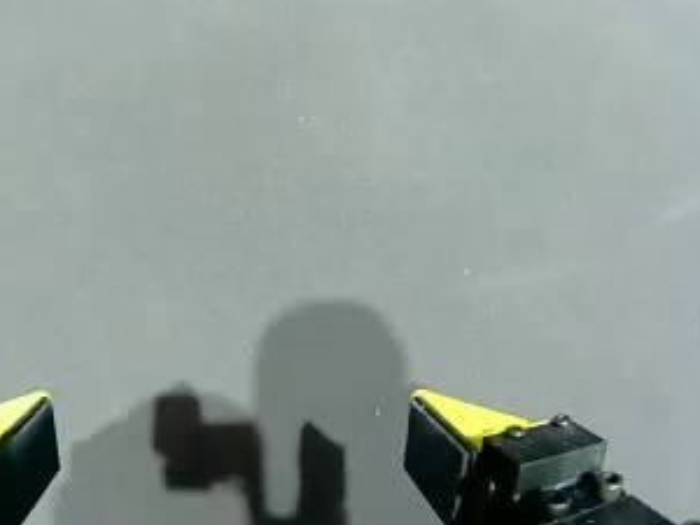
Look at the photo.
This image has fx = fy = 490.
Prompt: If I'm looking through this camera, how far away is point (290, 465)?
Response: ~21.8 cm

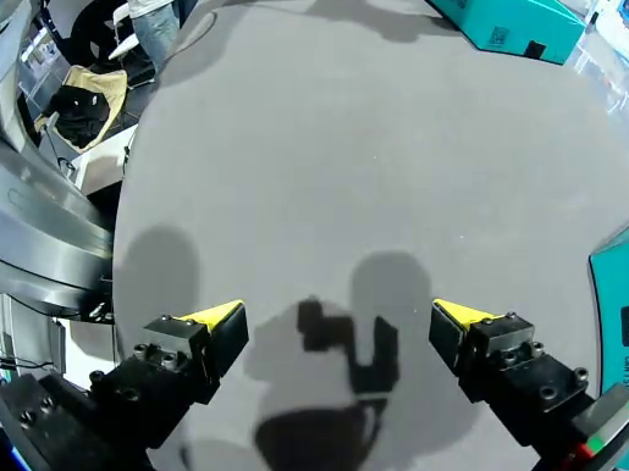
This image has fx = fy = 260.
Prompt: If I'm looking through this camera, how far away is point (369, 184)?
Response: ~25.7 cm

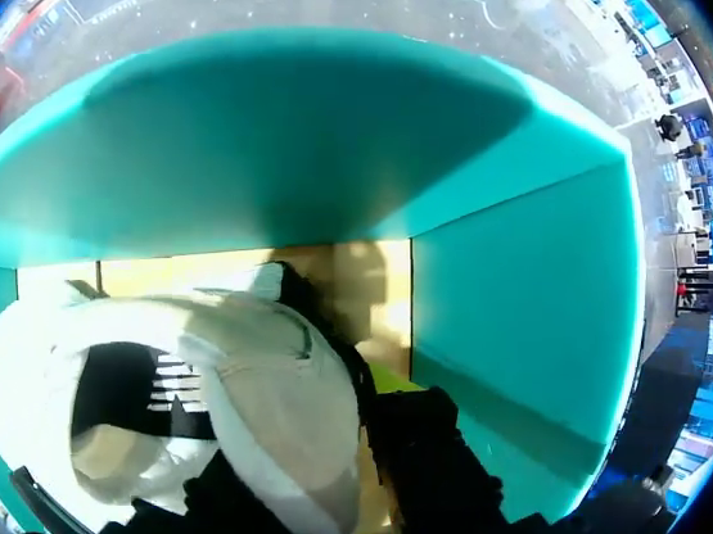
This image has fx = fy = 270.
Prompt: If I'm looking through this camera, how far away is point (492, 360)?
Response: ~8.9 cm

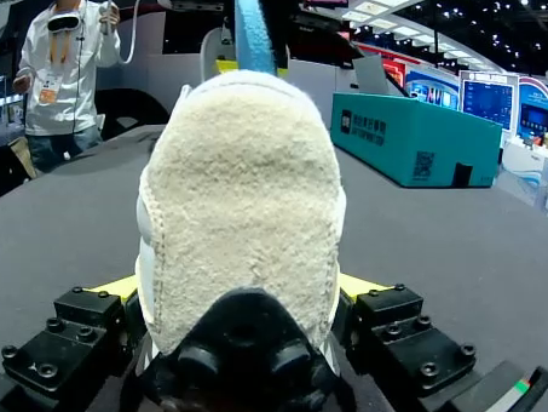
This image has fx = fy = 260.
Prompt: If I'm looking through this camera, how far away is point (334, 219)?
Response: ~7.3 cm

